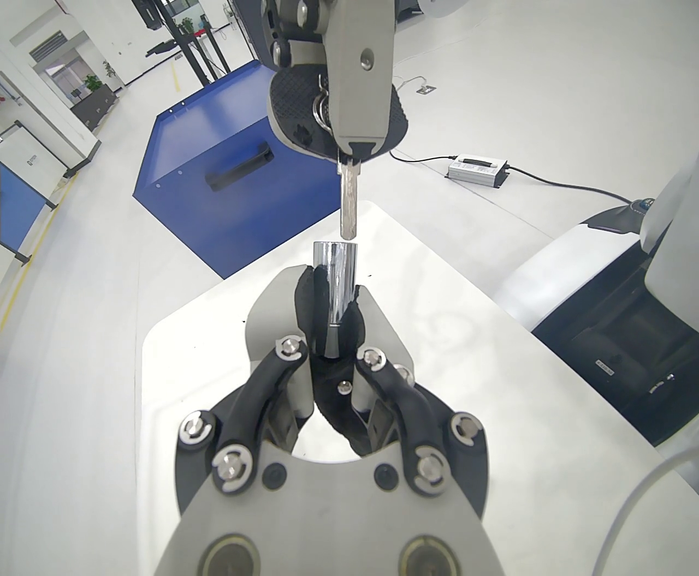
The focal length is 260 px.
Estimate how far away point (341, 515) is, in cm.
5.2
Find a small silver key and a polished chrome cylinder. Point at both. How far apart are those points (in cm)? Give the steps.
Small silver key: pixel (348, 168), depth ≈ 10.6 cm
Polished chrome cylinder: pixel (333, 258), depth ≈ 11.1 cm
Offset in the image plane ≈ 3.7 cm
Depth offset = 11.1 - 10.6 = 0.5 cm
Total distance = sqrt(offset in the image plane^2 + depth offset^2) = sqrt(3.7^2 + 0.5^2) = 3.7 cm
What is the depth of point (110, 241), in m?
2.342
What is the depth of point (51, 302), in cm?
212.2
